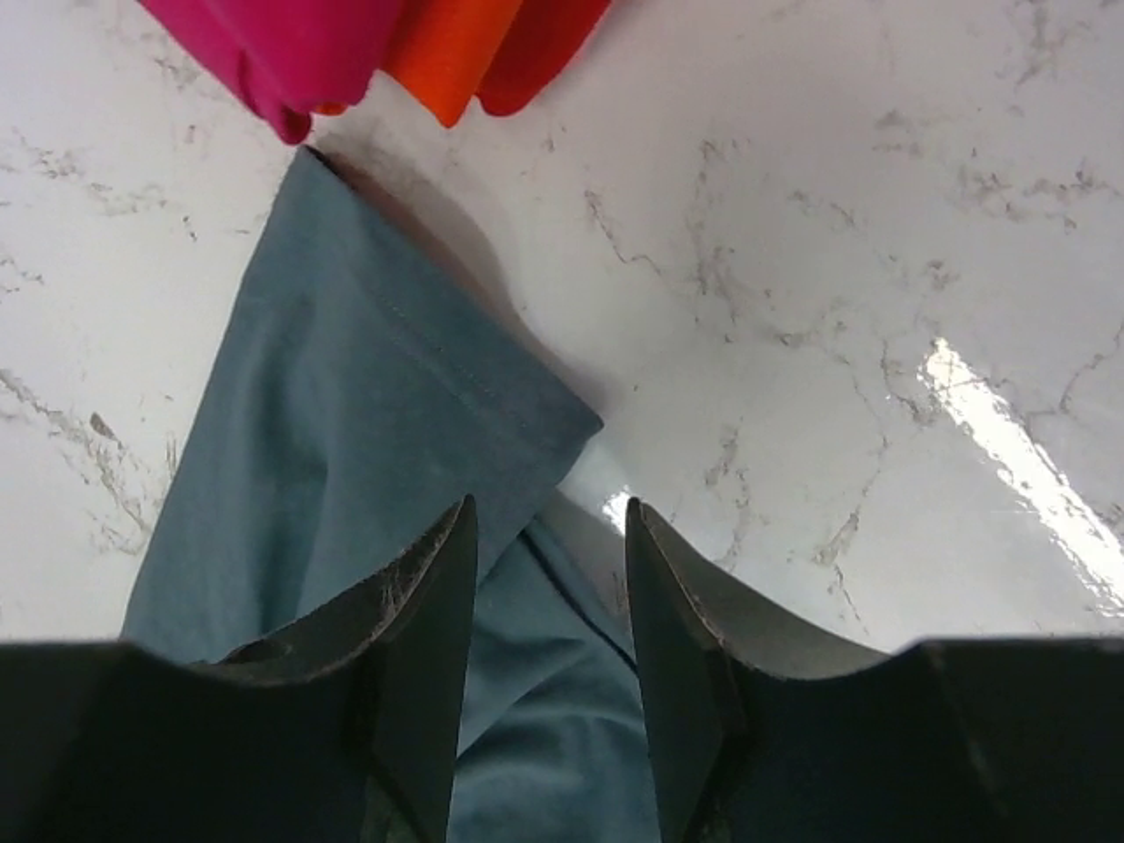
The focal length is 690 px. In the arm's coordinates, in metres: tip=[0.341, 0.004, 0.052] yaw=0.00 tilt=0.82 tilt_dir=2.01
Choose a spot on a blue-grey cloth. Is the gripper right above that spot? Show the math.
Blue-grey cloth: pixel (369, 403)
Where the gripper would land: (614, 480)
Gap right in the picture ≈ -0.069 m
Gap up in the picture ≈ 0.020 m
Picture right, in the arm's axes = (cos(yaw), sin(yaw)) = (cos(0.00), sin(0.00)) = (1.000, 0.000)
Picture up, in the arm's axes = (-sin(yaw), cos(yaw)) = (0.000, 1.000)
Move = gap right × picture right + gap up × picture up = -0.069 × (1.000, 0.000) + 0.020 × (0.000, 1.000) = (-0.069, 0.020) m
Goal = tip + move = (0.341, 0.004) + (-0.069, 0.020) = (0.272, 0.024) m
Length of the move = √((-0.069)² + 0.020²) = 0.072 m
Lined up (within 0.02 m)? 0.072 ≥ 0.02, so no
